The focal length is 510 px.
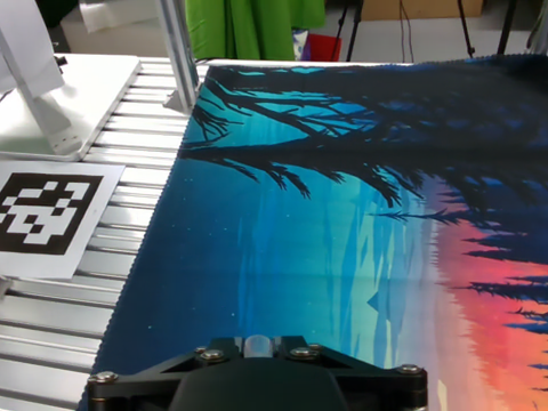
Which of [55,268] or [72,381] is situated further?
[55,268]

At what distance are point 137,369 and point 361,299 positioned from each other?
260 millimetres

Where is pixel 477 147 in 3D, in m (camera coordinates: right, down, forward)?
(0.293, -0.083, 0.754)

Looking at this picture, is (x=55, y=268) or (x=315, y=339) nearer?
(x=315, y=339)

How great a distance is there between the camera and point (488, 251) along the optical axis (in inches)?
24.57

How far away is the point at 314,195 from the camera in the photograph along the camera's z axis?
2.340 ft

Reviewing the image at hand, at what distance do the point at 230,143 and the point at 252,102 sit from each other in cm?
11.1

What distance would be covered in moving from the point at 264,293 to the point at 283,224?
0.11 m

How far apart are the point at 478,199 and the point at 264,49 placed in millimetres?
1322

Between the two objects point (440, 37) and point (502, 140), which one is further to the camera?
point (440, 37)

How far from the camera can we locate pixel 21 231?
2.340 ft

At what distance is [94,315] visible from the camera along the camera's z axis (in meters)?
0.61

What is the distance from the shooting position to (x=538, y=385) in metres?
0.51

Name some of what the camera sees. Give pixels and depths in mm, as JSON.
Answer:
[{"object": "slatted metal table", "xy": [26, 331], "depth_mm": 600}, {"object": "black-and-white marker sheet", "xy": [34, 214], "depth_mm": 735}, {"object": "white stand", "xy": [26, 93], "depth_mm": 767}]

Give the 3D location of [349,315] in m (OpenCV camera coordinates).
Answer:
(0.085, 0.123, 0.579)

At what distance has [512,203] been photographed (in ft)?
2.21

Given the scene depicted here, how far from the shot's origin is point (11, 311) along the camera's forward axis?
62.1 cm

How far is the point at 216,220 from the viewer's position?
694 mm
